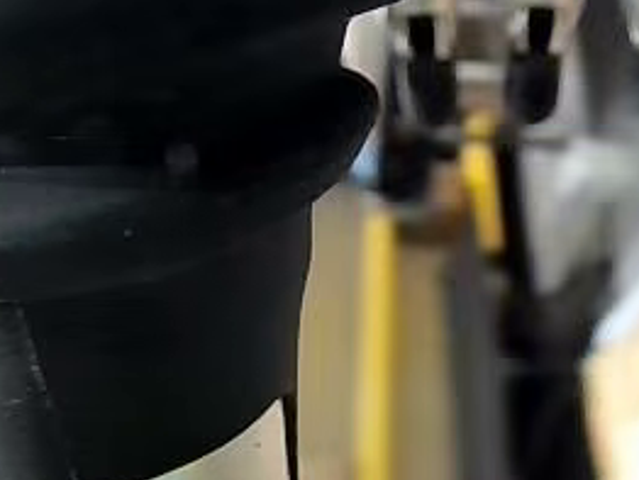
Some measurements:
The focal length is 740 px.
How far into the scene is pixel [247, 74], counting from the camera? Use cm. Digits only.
5.9

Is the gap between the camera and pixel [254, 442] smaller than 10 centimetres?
Yes.

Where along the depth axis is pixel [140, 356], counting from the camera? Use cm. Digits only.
6.6

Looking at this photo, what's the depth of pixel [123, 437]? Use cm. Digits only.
7.0

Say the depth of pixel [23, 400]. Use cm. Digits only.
6.7

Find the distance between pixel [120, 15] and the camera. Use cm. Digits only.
5.2

